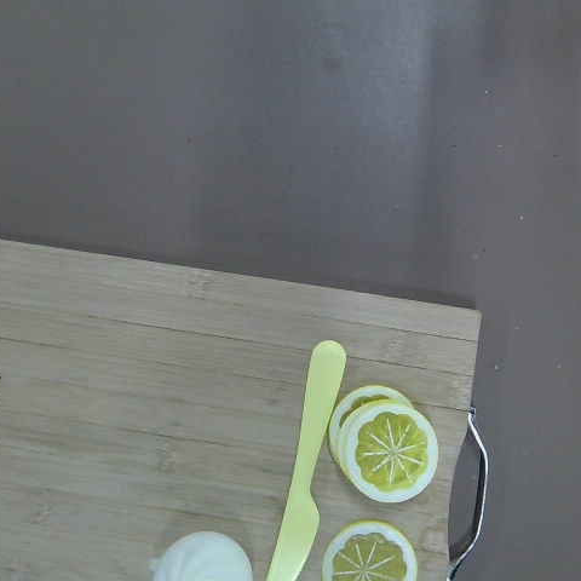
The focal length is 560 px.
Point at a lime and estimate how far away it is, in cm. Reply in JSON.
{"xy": [368, 551], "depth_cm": 34.6}
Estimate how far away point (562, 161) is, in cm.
38.7
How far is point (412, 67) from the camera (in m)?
0.393
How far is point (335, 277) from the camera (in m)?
0.381
